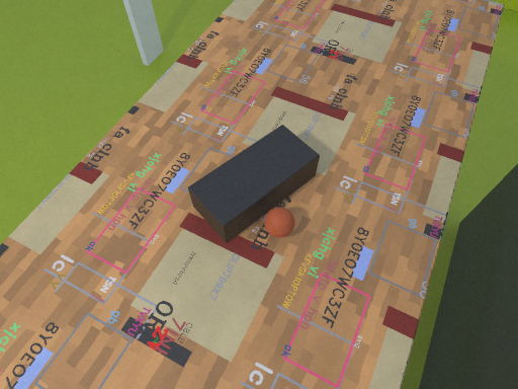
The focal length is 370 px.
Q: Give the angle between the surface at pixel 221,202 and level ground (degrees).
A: Around 0°
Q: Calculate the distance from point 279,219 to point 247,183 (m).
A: Around 0.06 m
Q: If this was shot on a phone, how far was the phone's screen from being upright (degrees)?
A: Around 58°
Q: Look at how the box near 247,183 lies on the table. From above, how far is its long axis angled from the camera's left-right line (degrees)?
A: Around 41°
